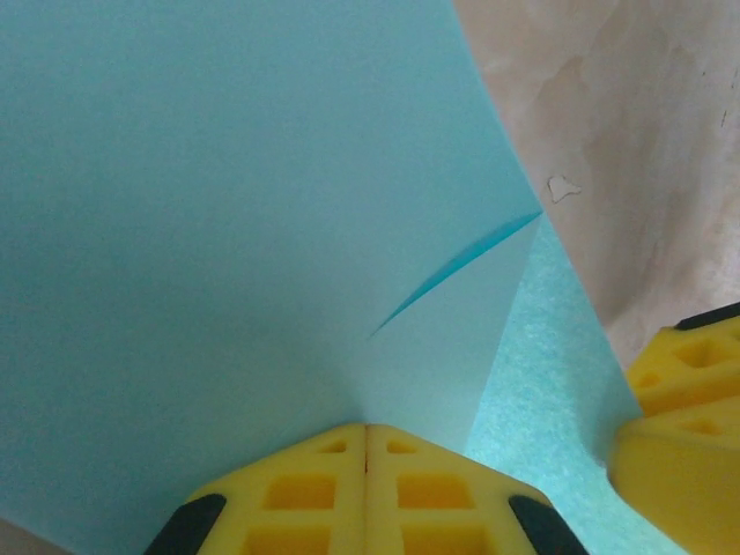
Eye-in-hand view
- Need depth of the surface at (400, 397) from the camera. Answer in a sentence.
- The distance from the camera to the surface at (400, 397) is 9.9 centimeters.
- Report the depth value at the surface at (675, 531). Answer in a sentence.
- The range from the camera to the surface at (675, 531) is 8.5 centimeters.
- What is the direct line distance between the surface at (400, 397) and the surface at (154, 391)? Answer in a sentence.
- The surface at (400, 397) and the surface at (154, 391) are 5.1 centimeters apart.
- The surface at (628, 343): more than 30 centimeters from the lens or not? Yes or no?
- No.
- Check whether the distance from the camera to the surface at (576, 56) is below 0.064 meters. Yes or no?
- No.
